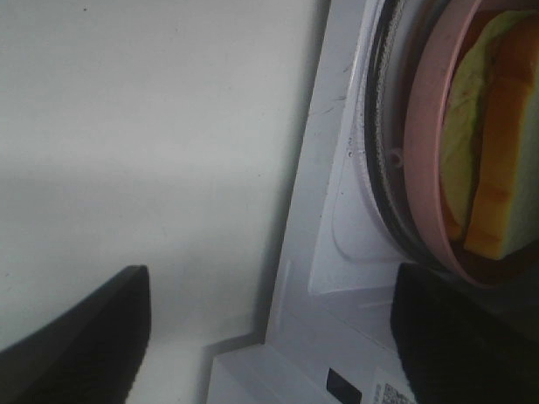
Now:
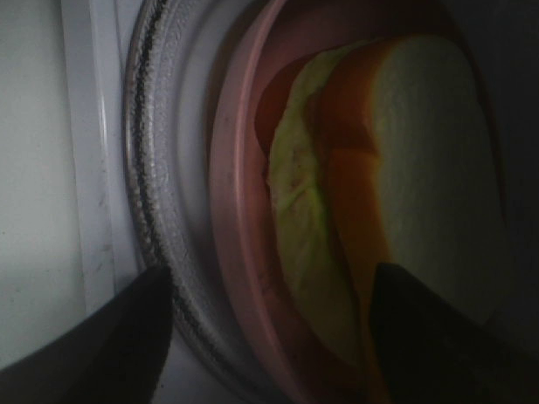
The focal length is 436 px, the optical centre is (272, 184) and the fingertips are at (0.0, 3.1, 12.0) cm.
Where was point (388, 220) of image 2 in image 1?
[525, 129]
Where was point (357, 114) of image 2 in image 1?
[527, 57]
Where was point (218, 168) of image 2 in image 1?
[431, 65]
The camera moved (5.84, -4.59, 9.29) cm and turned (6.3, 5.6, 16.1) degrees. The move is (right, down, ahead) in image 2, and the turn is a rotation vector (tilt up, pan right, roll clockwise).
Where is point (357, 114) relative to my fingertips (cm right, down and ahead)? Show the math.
Match in image 1: (527, 57)
Lens distortion: small
Corrected for the turn = (527, 57) rotated by (-6.3, -5.6, -16.1) degrees = (432, 57)
Shift in x = 432 - 357 = 75 px
Pixels from centre = 432 - 272 = 160 px
Depth = (focal length · move right - pixels from centre · move ahead) / shift = (436 · 5.84 - 160 · 9.29) / 75 = (2546.24 - 1486.4) / 75 = 1059.84 / 75 = 14.1 cm
Right of the camera = (x - centre x) · depth / focal length = (357 - 272) · 14.1 / 436 = 2.7 cm
Down from the camera = (y - centre y) · depth / focal length = (114 - 184) · 14.1 / 436 = -2.3 cm
From the fingertips = (right, down, depth) - fingertips = (2.7, -2.3, 14.1) - (0.0, 3.1, 12.0) = (2.7, -5.4, 2.1) cm
Is that point where the fingertips would close? no
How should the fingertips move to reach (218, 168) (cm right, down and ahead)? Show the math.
Match in image 1: (431, 65)
Lens distortion: small
Corrected for the turn = (431, 65) rotated by (-6.3, -5.6, -16.1) degrees = (351, 86)
Shift in x = 351 - 218 = 133 px
Pixels from centre = 351 - 272 = 79 px
Depth = (focal length · move right - pixels from centre · move ahead) / shift = (436 · 5.84 - 79 · 9.29) / 133 = (2546.24 - 733.91) / 133 = 1812.33 / 133 = 13.6 cm
Right of the camera = (x - centre x) · depth / focal length = (218 - 272) · 13.6 / 436 = -1.7 cm
Down from the camera = (y - centre y) · depth / focal length = (168 - 184) · 13.6 / 436 = -0.5 cm
From the fingertips = (right, down, depth) - fingertips = (-1.7, -0.5, 13.6) - (0.0, 3.1, 12.0) = (-1.7, -3.6, 1.6) cm
Is that point where the fingertips would close? no
